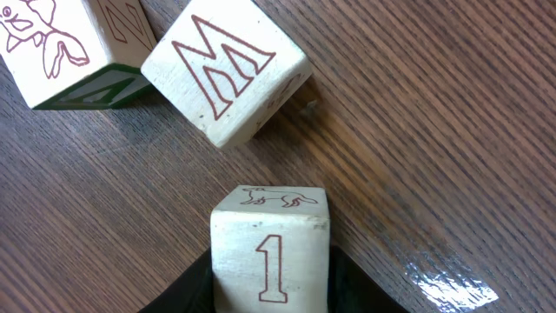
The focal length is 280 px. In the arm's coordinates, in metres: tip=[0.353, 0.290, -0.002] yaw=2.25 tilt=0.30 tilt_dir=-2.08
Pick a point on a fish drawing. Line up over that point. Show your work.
Fish drawing: pixel (26, 14)
Spot straight below the gripper: (274, 259)
Error right in the picture ~ -0.060 m
Error up in the picture ~ 0.073 m
Picture right, in the arm's axes = (cos(yaw), sin(yaw)) = (cos(2.25), sin(2.25)) = (-0.628, 0.778)
Picture up, in the arm's axes = (-sin(yaw), cos(yaw)) = (-0.778, -0.628)
Move = error right * picture right + error up * picture up = -0.060 * (-0.628, 0.778) + 0.073 * (-0.778, -0.628) = (-0.019, -0.093) m
Target = tip + move = (0.353, 0.290) + (-0.019, -0.093) = (0.334, 0.197) m
Length of the move = sqrt((-0.019)**2 + (-0.093)**2) = 0.095 m
Lined up to begin with (within 0.02 m)? 0.095 >= 0.02, so no
